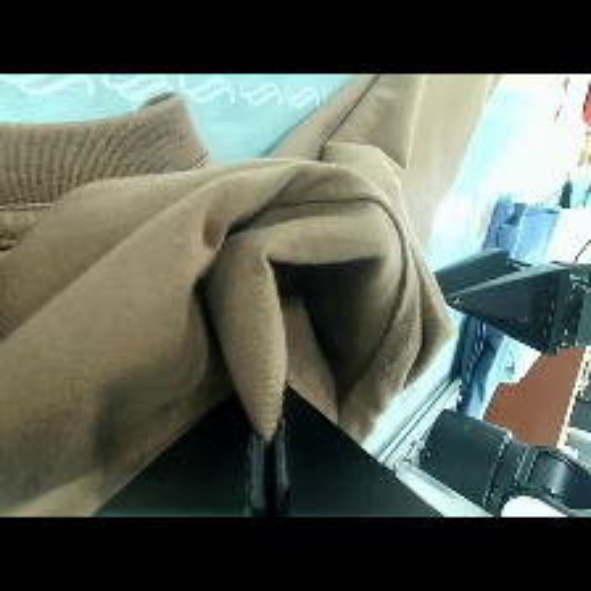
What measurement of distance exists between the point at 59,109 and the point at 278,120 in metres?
0.117

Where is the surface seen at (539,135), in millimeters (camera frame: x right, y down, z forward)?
(333, -215, 800)

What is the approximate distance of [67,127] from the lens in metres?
0.176

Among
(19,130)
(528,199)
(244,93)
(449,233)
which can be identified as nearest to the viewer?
(19,130)

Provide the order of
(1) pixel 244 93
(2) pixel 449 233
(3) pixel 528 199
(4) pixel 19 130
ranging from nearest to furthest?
(4) pixel 19 130
(1) pixel 244 93
(2) pixel 449 233
(3) pixel 528 199

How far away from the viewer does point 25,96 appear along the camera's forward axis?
6.51 inches

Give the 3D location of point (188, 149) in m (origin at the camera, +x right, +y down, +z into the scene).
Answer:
(-0.029, -0.053, 0.213)

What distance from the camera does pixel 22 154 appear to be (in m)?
0.167

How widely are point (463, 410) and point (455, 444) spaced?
0.439 ft

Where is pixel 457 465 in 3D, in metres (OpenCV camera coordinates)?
(0.183, 0.161, 0.637)

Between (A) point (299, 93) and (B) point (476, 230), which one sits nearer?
(A) point (299, 93)

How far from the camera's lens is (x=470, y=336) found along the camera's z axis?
2.447 ft

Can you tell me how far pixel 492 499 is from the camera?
0.626 meters

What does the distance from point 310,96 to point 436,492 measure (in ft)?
1.293

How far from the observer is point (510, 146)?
0.676m

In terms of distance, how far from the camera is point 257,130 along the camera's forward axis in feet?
0.853

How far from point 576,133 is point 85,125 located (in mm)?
1080

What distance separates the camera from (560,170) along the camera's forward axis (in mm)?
1036

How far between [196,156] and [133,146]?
29 millimetres

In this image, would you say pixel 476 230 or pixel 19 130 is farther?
pixel 476 230

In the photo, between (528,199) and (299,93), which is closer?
(299,93)

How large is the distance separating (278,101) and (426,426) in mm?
446

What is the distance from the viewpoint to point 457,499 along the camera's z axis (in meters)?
0.552
